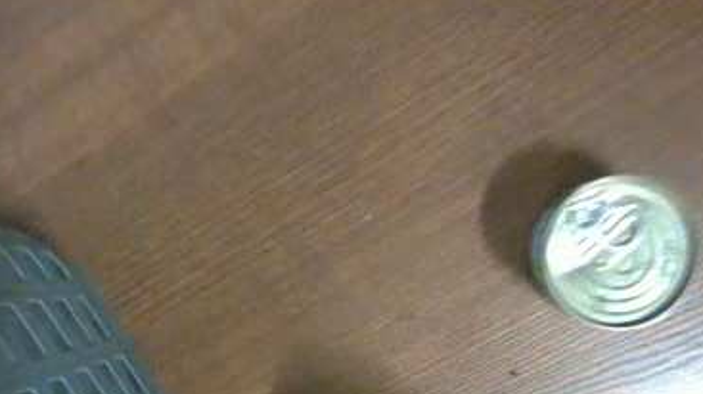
- Is the breadth of the can at column 613, row 253 smaller than 6 cm?
= no
- So how far away from us is the can at column 613, row 253 in this picture? Answer in centimetres.
= 30.4
